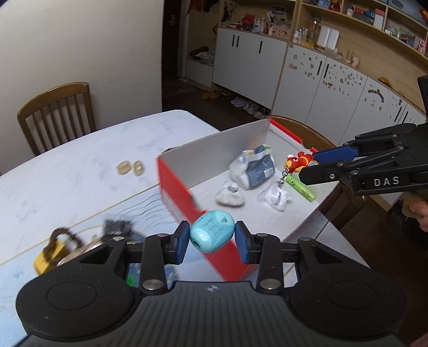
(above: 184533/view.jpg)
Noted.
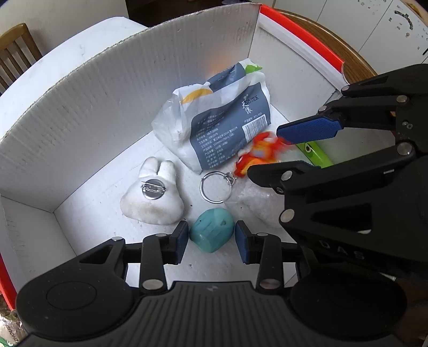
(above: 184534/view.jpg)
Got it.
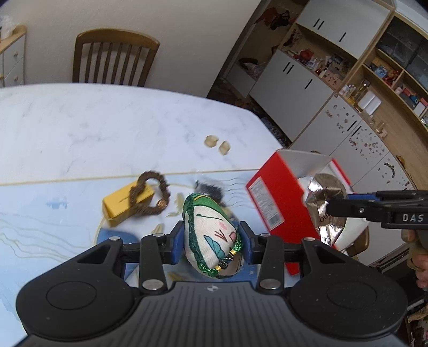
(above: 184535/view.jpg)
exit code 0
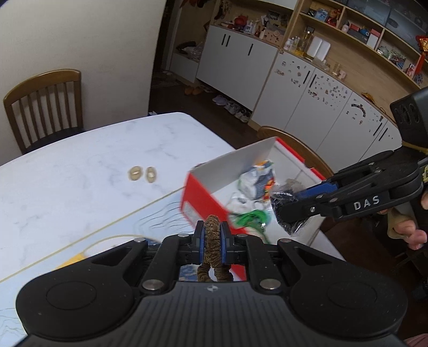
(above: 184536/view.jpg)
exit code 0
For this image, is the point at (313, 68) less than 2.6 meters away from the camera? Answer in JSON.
{"result": true}
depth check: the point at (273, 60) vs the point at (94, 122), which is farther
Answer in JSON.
{"result": "point at (273, 60)"}
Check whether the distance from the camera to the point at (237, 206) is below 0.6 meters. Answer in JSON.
{"result": true}
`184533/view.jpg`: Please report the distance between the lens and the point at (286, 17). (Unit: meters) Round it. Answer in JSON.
{"result_m": 1.58}
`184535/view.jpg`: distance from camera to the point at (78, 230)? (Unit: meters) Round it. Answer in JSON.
{"result_m": 0.21}
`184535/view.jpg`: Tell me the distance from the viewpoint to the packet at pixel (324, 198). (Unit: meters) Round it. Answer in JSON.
{"result_m": 0.17}
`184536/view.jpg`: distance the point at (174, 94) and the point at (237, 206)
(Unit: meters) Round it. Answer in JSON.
{"result_m": 2.37}
